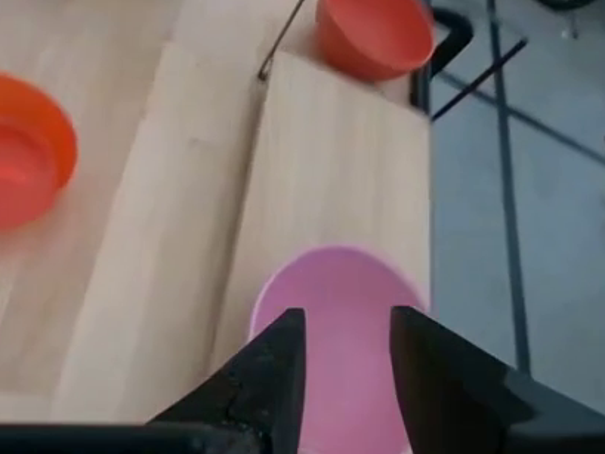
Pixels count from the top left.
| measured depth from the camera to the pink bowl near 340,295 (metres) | 0.364 |
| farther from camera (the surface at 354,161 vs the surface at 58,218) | surface at 354,161 |
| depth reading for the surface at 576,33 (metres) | 2.887 |
